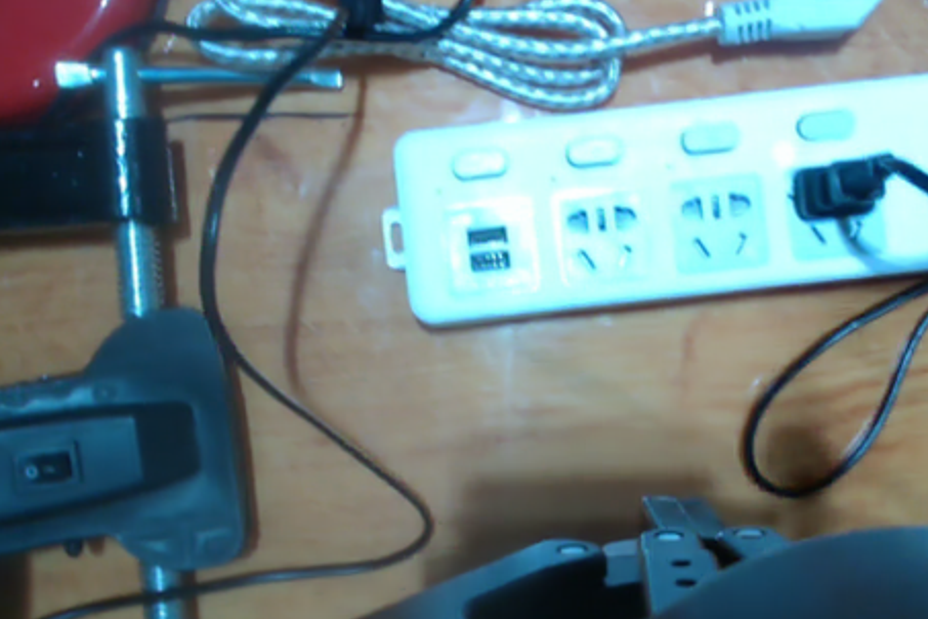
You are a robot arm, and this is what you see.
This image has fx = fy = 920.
Prompt: Gust hitting the black plug located at column 838, row 189 on its outward-facing side: would it move right or left in the photo?
Response: Left.

Prompt: Want the black plug located at column 838, row 189 farther from the image centre? Push it from which side, left or right?
Response: Left.

